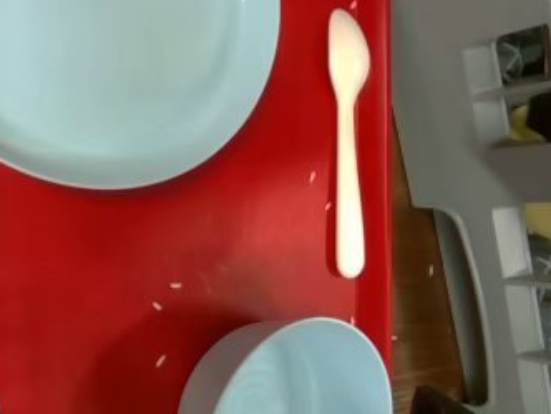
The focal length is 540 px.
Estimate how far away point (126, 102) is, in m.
0.25
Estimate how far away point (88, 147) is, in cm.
23.7
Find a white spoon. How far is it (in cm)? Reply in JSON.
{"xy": [349, 49], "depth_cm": 31.4}
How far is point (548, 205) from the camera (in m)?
0.30
